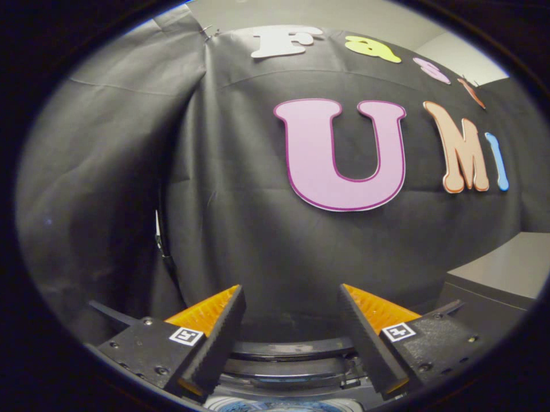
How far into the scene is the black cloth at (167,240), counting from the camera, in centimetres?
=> 35.9 cm
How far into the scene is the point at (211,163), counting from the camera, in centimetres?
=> 40.4 cm
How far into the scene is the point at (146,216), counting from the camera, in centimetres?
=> 31.3 cm
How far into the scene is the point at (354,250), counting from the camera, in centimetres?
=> 37.9 cm
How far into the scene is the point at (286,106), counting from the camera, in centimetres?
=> 38.2 cm
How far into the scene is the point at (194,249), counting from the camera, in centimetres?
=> 35.3 cm
